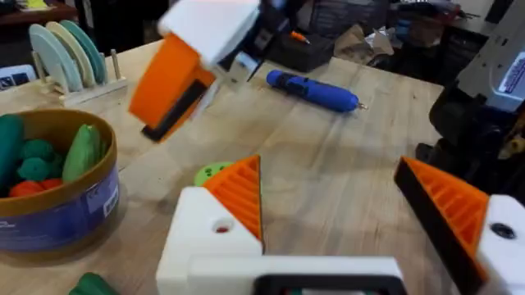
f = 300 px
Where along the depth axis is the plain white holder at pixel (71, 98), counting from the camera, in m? About 0.511 m.
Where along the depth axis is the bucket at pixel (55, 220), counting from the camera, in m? About 0.249 m.
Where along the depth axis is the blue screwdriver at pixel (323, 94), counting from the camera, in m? About 0.616 m.
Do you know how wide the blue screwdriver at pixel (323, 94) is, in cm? About 4.5 cm.
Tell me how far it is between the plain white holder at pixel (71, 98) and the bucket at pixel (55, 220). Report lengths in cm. About 33.6 cm.
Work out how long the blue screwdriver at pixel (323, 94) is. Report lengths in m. About 0.233 m.
